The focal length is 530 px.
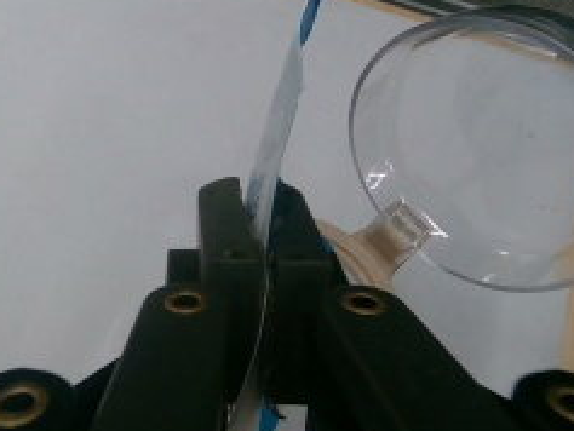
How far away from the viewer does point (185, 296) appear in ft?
0.257

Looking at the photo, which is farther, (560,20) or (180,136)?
(180,136)

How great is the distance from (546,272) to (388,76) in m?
0.070

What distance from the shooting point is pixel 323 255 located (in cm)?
9.0

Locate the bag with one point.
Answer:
(277, 144)

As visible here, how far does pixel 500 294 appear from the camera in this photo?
0.301m

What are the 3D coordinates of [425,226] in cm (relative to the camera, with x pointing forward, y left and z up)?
(18.2, -4.5, -0.4)

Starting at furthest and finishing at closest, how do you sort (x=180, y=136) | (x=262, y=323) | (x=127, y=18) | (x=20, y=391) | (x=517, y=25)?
(x=127, y=18)
(x=180, y=136)
(x=517, y=25)
(x=262, y=323)
(x=20, y=391)

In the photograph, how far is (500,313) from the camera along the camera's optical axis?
0.973ft

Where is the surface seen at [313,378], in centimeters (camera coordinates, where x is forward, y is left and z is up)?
(8.5, -0.4, -2.6)

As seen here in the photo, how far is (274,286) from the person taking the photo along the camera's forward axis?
88 mm

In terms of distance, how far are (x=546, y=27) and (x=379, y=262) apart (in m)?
0.095

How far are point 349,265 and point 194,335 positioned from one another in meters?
0.127

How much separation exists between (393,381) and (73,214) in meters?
0.252

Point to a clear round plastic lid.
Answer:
[507,144]

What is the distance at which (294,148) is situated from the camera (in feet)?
1.039

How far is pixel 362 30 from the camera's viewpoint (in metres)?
0.357

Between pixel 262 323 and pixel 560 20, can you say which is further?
pixel 560 20

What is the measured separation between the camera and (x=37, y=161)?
0.941 feet
